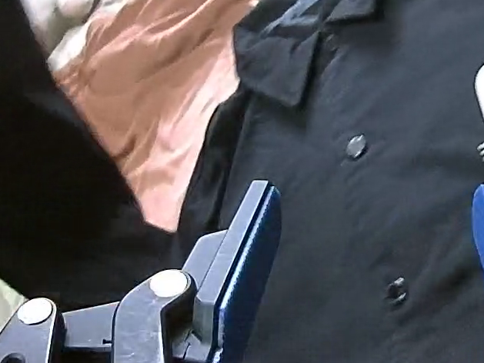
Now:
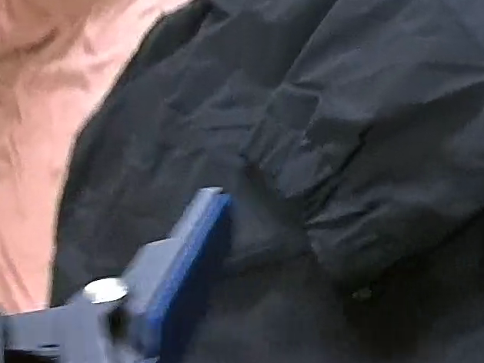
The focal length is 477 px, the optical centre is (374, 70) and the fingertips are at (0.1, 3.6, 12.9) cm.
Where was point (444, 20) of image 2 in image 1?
[424, 58]
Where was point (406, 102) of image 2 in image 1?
[402, 139]
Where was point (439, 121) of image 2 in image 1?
[427, 149]
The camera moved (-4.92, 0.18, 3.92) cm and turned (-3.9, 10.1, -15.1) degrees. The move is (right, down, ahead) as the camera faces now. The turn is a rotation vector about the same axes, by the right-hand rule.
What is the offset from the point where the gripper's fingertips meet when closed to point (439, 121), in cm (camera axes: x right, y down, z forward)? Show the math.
In image 1: (427, 149)
Lens distortion: small
Without the rotation = (427, 149) rotated by (3.9, -10.1, 15.1) degrees = (326, 116)
Shift in x = 326 - 439 = -113 px
Pixels from centre = 326 - 374 = -48 px
Depth = (focal length * move right - pixels from centre * move ahead) / shift = (477 * (-4.92) - (-48) * 3.92) / (-113) = (-2346.84 - (-188.16)) / (-113) = -2158.68 / (-113) = 19.1 cm
Right of the camera = (x - centre x) * depth / focal length = (439 - 374) * 19.1 / 477 = 2.6 cm
Down from the camera = (y - centre y) * depth / focal length = (121 - 70) * 19.1 / 477 = 2.0 cm
Offset = (right, down, depth) - fingertips = (2.6, 2.0, 19.1) - (0.1, 3.6, 12.9) = (2.5, -1.6, 6.2) cm
If I closed now, would that point be between the fingertips? no
